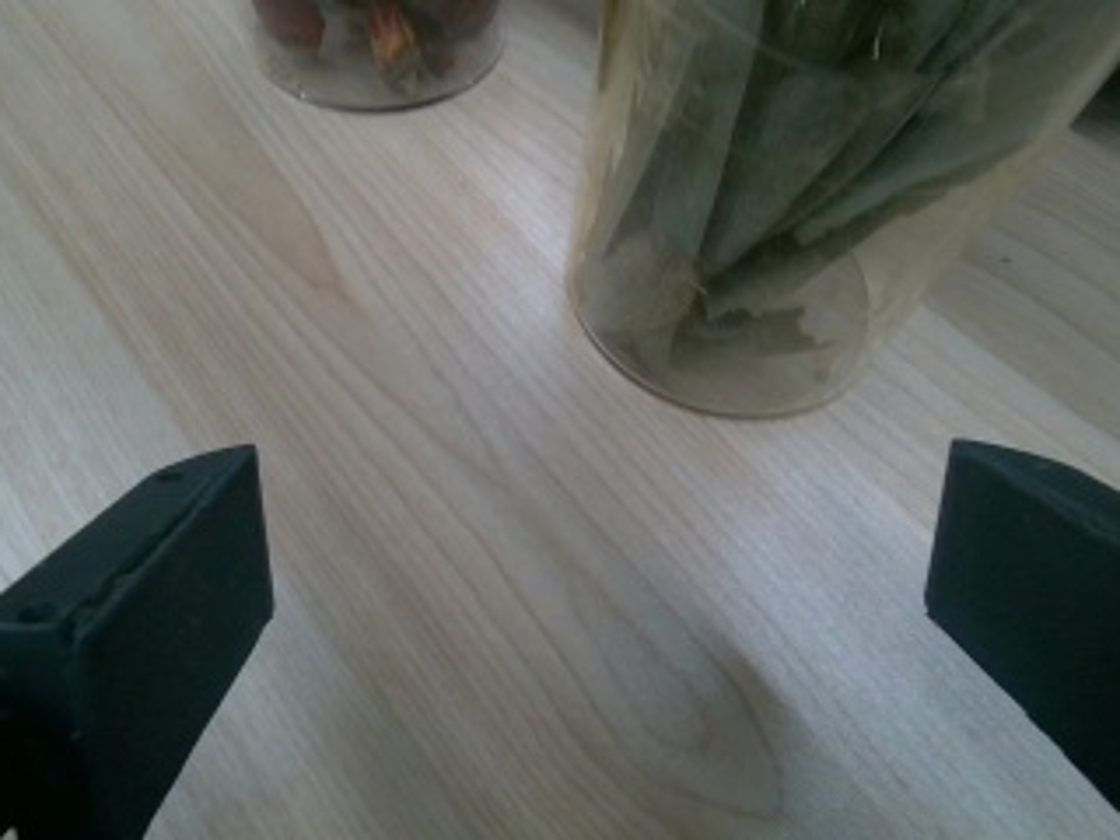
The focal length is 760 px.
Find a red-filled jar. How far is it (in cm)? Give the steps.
Position in the image: (362, 54)
Endpoints: (264, 54), (498, 54)
Size in the image = 498 − 264 = 234 px
Physical size ≈ 5.4 cm
Depth = focal length × physical size / size in the image = 760 × 5.4 / 234 = 17.5 cm
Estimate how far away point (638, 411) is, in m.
0.142
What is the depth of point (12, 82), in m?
0.174
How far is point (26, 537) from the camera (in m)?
0.124
